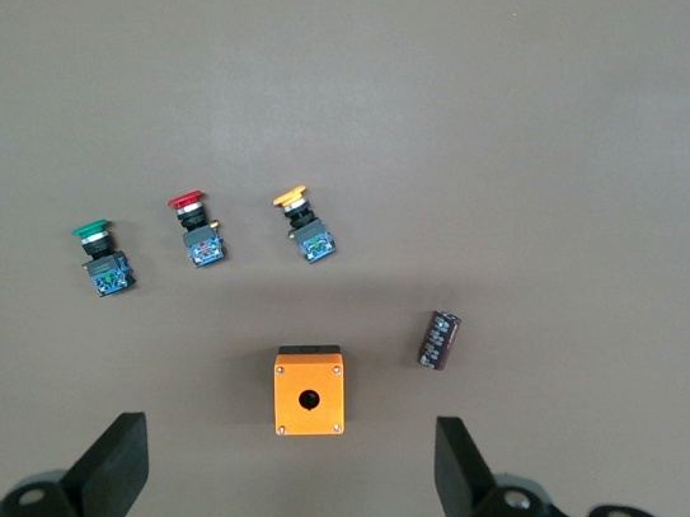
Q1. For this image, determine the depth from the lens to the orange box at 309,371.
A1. 51 cm

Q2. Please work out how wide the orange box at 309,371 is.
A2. 7 cm

